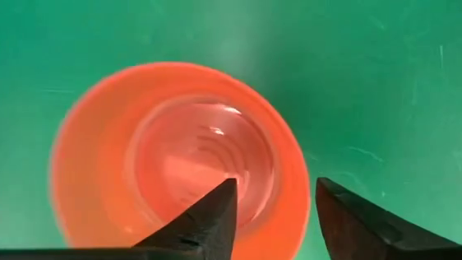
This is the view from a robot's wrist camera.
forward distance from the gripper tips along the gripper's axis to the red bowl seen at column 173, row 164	45 mm.
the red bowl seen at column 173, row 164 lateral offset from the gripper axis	Left by 60 mm.
